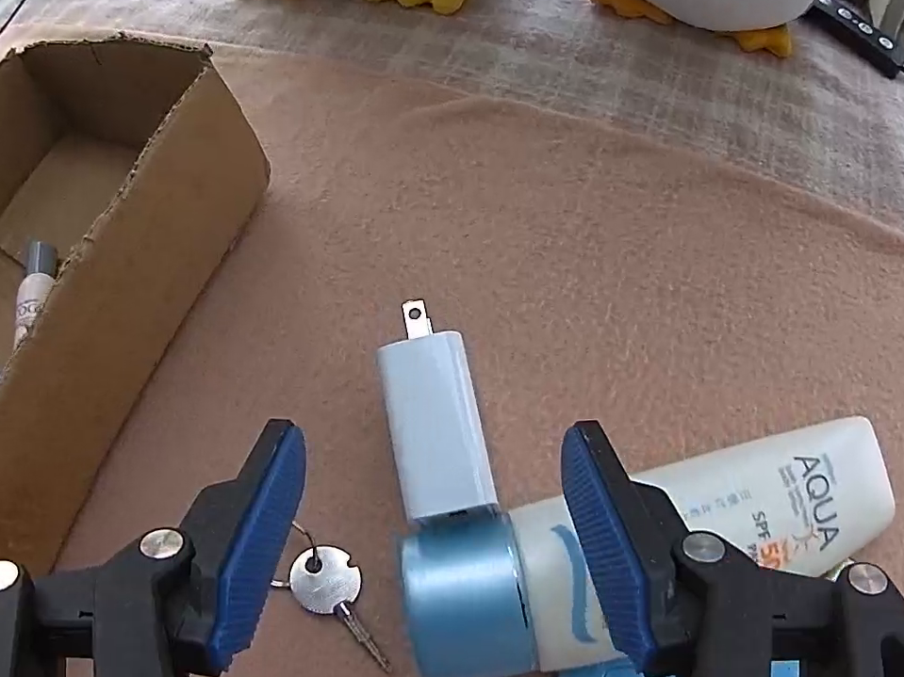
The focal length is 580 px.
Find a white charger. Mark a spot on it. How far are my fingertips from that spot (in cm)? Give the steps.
Where the fingertips would meet: pixel (436, 443), depth ≈ 12.9 cm
White charger: pixel (425, 369), depth ≈ 14.6 cm
Forward = object depth − fingertip depth = 14.6 − 12.9 = 1.7 cm
Right of the fingertips ≈ -0.3 cm
Down from the fingertips ≈ -1.5 cm
Total distance = √(forward² + right² + down²) = √(1.7² + (-0.3)² + (-1.5)²) = 2.3 cm
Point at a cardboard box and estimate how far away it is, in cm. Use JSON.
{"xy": [122, 153], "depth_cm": 25.2}
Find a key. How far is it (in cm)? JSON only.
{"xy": [325, 582], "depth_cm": 15.1}
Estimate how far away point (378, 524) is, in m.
0.161
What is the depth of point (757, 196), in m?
0.195
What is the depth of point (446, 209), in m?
0.211
